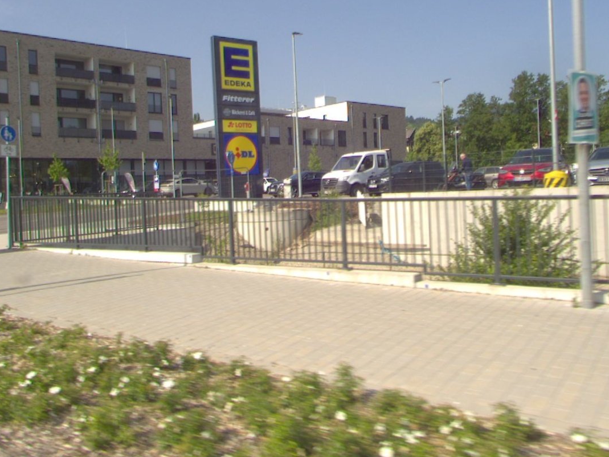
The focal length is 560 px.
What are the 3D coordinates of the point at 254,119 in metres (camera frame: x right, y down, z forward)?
(-2.60, -5.44, 28.68)

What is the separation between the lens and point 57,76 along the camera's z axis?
58.2 metres

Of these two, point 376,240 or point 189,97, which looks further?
point 189,97

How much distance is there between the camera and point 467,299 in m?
7.66

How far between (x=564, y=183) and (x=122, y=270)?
11.7m

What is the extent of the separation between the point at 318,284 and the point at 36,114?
56.9 m

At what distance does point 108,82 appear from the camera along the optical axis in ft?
203

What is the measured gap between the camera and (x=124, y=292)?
8.77 m

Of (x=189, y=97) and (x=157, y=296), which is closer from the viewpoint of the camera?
(x=157, y=296)

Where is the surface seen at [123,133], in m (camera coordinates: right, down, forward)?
(-20.62, -10.43, 63.25)

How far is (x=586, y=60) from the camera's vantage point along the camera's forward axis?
667 centimetres

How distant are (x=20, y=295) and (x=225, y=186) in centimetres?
1693

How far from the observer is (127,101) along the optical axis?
66.0 metres

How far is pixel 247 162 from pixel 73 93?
46.5 m

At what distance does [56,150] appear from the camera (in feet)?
192

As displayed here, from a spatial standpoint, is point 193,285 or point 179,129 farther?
point 179,129

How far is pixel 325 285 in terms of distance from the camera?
8.89 m

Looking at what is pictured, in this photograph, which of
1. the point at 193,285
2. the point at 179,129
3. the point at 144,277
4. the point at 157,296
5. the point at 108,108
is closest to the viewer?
the point at 157,296

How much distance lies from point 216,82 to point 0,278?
1905cm

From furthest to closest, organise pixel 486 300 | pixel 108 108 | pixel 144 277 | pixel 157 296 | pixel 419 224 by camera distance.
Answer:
pixel 108 108
pixel 419 224
pixel 144 277
pixel 157 296
pixel 486 300

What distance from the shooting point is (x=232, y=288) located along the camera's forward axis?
28.9ft

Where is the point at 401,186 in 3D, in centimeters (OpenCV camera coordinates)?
(333, -139, 1918)

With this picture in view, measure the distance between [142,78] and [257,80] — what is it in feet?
134
